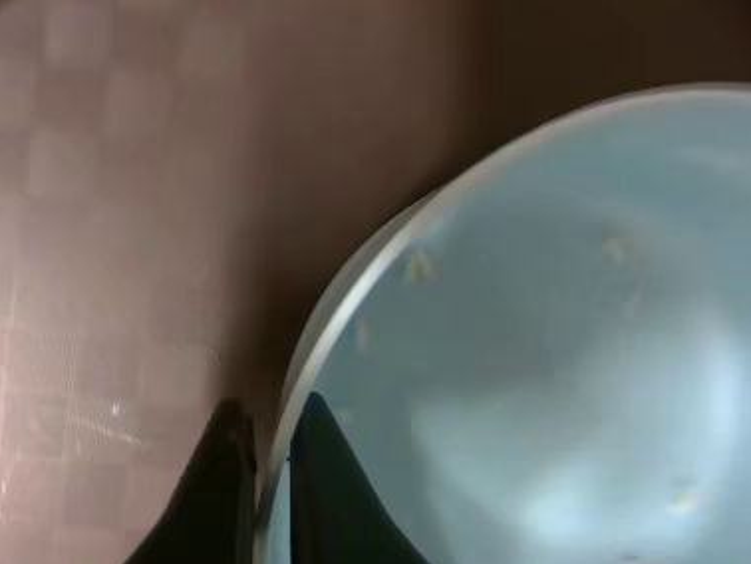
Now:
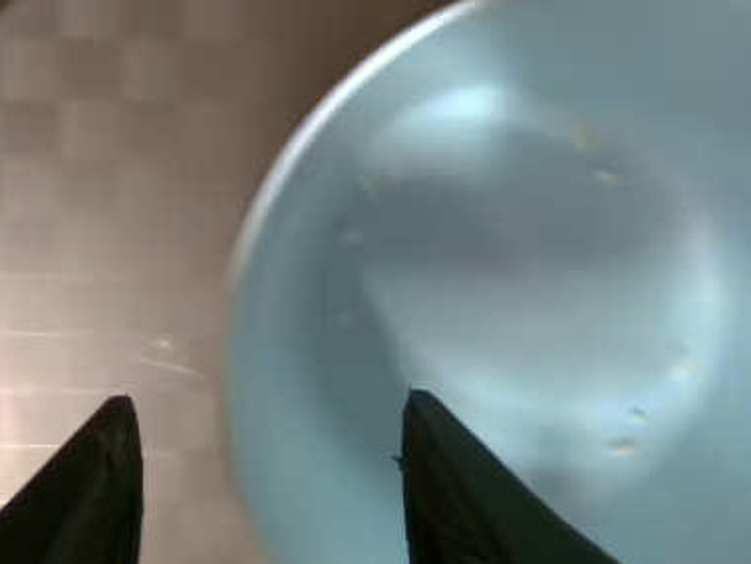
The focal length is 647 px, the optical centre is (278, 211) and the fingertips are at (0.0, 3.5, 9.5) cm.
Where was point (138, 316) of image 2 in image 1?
[89, 376]
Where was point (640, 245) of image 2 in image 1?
[655, 354]
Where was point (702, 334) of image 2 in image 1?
[707, 466]
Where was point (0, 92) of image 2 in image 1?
out of view
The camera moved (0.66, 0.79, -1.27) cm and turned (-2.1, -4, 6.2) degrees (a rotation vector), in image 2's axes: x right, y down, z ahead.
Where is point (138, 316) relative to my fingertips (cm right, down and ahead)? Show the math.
Match in image 1: (89, 376)
Lens distortion: small
Without the rotation = (89, 376) rotated by (2.1, 4, -6.2) degrees = (156, 365)
Disparity in y = 365 - 316 = 49 px
Pixels from centre = 365 - 211 = 154 px
Depth = (focal length * move down - pixels from centre * move ahead) / disparity = (647 * 0.79 - 154 * (-1.27)) / 49 = (511.13 - (-195.58)) / 49 = 706.71 / 49 = 14.4 cm
Right of the camera = (x - centre x) * depth / focal length = (138 - 278) * 14.4 / 647 = -3.1 cm
Down from the camera = (y - centre y) * depth / focal length = (316 - 211) * 14.4 / 647 = 2.3 cm
From the fingertips = (right, down, depth) - fingertips = (-3.1, 2.3, 14.4) - (0.0, 3.5, 9.5) = (-3.1, -1.2, 4.9) cm
Would the fingertips close on that exact spot? no
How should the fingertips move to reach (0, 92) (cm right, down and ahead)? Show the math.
Match in image 1: out of view, so can't triangulate
Depth by eye ~ 13.4 cm
Right of the camera = (x - centre x) * depth / focal length = (0 - 278) * 13.4 / 647 = -5.8 cm
Down from the camera = (y - centre y) * depth / focal length = (92 - 211) * 13.4 / 647 = -2.5 cm
From the fingertips = (right, down, depth) - fingertips = (-5.8, -2.5, 13.4) - (0.0, 3.5, 9.5) = (-5.8, -6.0, 3.9) cm
Would the fingertips close on that exact spot? no
